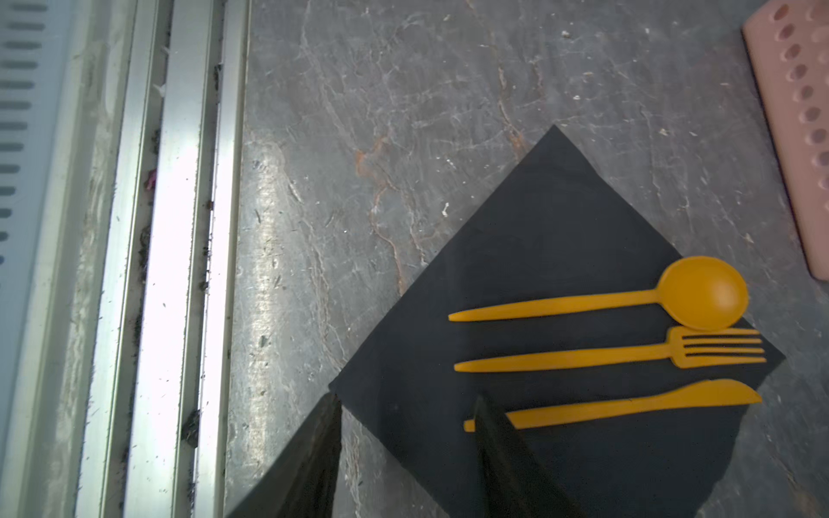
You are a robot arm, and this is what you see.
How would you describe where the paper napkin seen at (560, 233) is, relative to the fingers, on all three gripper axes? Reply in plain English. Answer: My fingers reach the paper napkin seen at (560, 233) once I move 9.7 centimetres to the right, 1.5 centimetres up and 10.1 centimetres forward.
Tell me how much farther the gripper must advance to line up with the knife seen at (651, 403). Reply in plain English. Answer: The gripper's remaining advance to be level with the knife seen at (651, 403) is 4.9 centimetres.
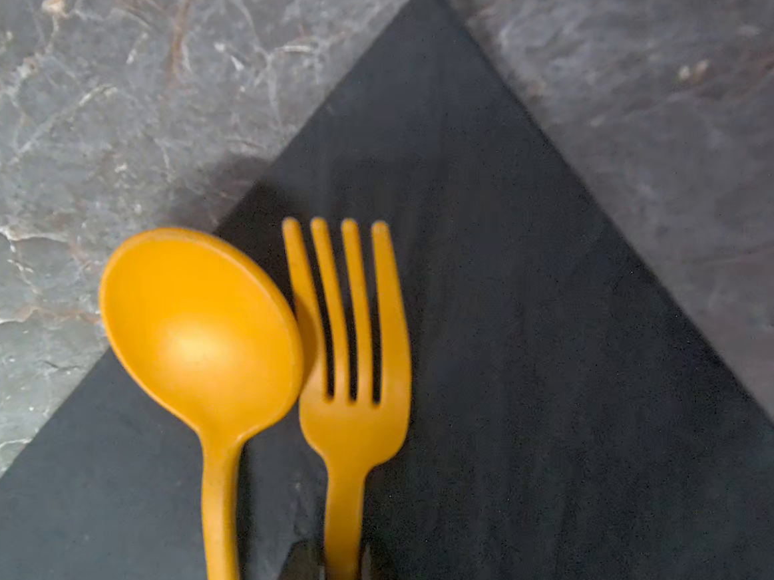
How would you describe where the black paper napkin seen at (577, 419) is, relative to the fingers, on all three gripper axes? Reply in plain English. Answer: My fingers reach the black paper napkin seen at (577, 419) once I move 4.5 centimetres to the right, 3.5 centimetres up and 0.4 centimetres forward.
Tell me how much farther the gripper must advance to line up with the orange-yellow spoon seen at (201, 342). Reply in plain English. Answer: The gripper's remaining advance to be level with the orange-yellow spoon seen at (201, 342) is 1.5 centimetres.
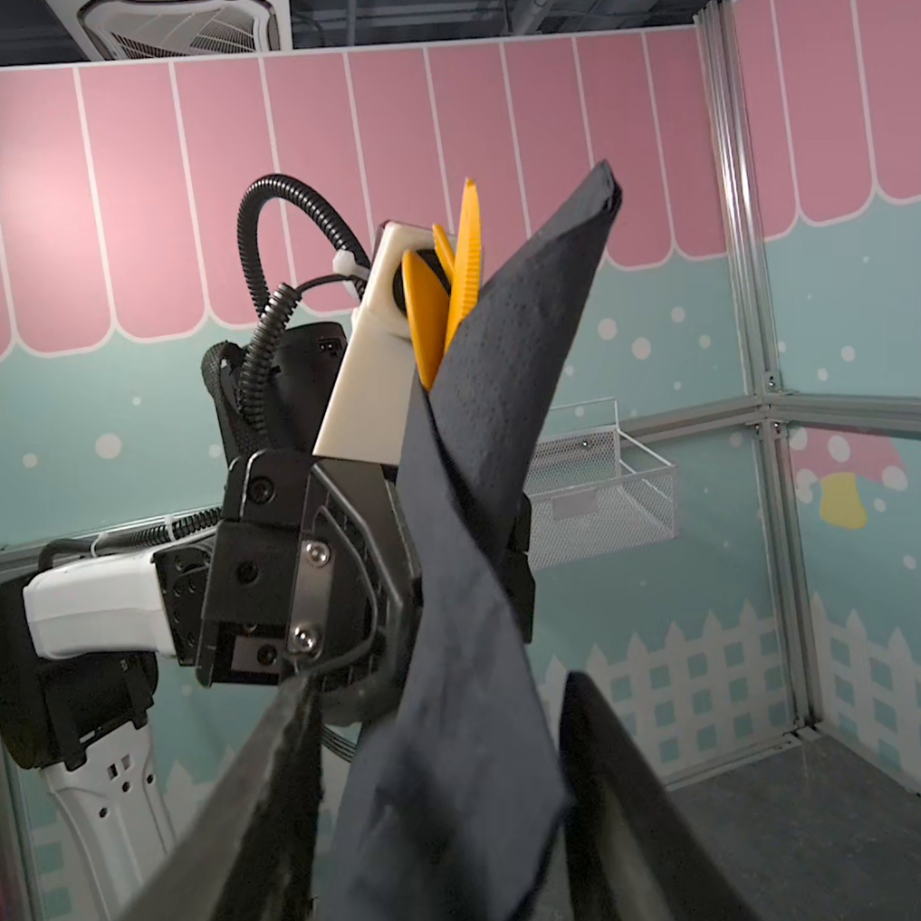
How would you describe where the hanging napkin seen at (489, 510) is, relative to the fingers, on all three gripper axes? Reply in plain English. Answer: My fingers reach the hanging napkin seen at (489, 510) once I move 1.0 centimetres to the right, 2.0 centimetres up and 2.2 centimetres forward.
